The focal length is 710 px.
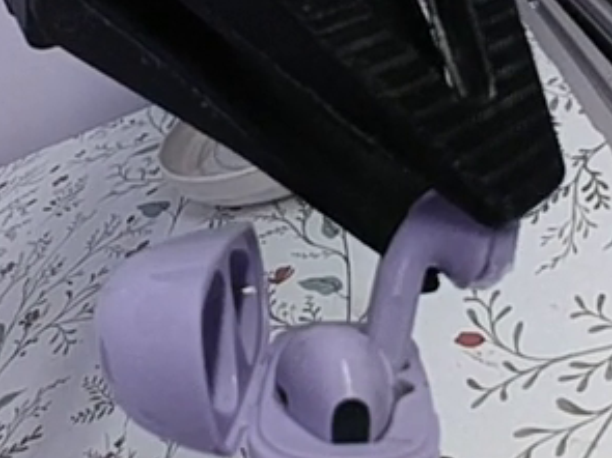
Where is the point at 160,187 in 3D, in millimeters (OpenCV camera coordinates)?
(-97, -27, 466)

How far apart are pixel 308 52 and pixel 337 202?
25mm

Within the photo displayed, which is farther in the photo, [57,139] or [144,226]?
[57,139]

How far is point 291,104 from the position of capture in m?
0.094

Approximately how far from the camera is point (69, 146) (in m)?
0.644

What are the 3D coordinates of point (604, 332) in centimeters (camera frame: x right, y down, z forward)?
(9.6, 3.6, 21.5)

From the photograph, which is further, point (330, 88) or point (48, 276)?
point (48, 276)

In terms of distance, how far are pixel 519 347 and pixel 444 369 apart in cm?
2.6

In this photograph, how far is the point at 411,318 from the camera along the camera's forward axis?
0.291 feet

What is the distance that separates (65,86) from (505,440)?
2.006ft

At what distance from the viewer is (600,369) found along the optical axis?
0.669ft

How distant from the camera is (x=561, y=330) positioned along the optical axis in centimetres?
22.5

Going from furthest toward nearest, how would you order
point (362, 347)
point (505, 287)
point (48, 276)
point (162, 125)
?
point (162, 125) > point (48, 276) > point (505, 287) > point (362, 347)

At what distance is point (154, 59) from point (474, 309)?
0.184m

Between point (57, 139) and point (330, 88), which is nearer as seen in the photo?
point (330, 88)

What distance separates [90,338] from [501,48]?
30.1cm

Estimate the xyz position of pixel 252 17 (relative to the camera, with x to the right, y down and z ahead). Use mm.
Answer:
(-6, -25, 80)

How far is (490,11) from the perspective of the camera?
0.289 ft

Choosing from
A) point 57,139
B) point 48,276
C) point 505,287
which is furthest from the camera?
point 57,139

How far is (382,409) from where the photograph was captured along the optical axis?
0.068 m

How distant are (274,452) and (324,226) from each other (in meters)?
0.276

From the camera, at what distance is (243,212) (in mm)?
388

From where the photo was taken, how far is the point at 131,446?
266 millimetres
